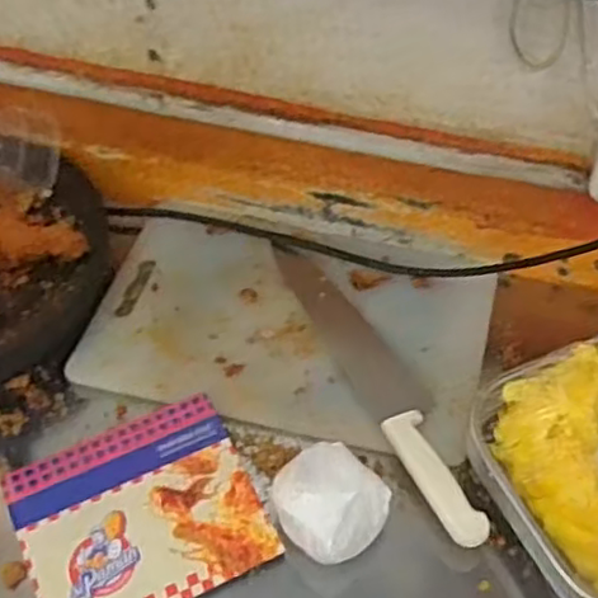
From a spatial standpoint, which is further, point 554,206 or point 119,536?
point 554,206

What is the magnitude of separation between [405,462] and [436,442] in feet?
0.115

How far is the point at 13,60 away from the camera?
764 millimetres

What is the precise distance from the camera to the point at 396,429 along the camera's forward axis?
652 mm

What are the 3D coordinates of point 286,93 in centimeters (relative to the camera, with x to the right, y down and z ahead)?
(-1.0, -17.8, 72.2)

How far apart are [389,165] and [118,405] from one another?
32.2 centimetres

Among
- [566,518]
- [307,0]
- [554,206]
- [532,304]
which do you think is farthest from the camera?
[532,304]

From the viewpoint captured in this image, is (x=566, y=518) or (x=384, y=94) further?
(x=384, y=94)

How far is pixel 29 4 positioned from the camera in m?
0.728

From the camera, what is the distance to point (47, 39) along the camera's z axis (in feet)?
2.469

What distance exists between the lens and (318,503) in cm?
57.6

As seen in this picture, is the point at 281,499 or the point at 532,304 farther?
the point at 532,304

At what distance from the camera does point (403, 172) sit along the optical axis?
738 millimetres

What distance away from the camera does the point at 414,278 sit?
0.779 meters

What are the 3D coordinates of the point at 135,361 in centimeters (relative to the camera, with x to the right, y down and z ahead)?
(-14.3, 5.6, 72.3)

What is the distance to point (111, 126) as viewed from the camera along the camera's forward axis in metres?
0.816

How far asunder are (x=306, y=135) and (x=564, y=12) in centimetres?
25.4

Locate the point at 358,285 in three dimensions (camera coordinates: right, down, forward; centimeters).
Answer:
(5.8, -1.3, 77.4)

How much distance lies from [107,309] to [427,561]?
37.1cm

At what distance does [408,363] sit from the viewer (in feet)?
2.342

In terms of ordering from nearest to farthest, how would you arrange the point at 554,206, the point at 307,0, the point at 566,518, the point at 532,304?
the point at 566,518 → the point at 307,0 → the point at 554,206 → the point at 532,304

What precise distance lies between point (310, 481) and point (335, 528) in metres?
0.043

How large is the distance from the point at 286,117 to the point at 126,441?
0.314 meters
